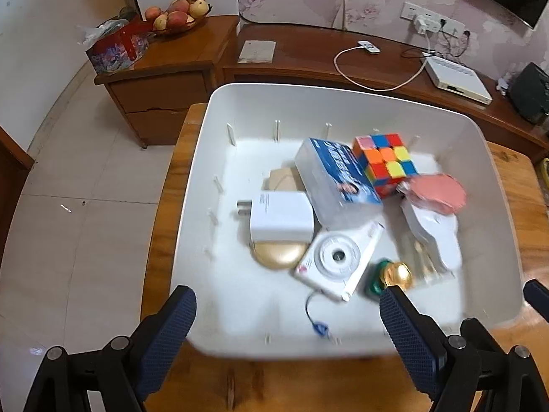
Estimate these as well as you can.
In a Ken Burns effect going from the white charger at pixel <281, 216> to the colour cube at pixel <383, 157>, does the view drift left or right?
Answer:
Right
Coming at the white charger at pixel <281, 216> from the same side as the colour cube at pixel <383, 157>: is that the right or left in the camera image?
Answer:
Right
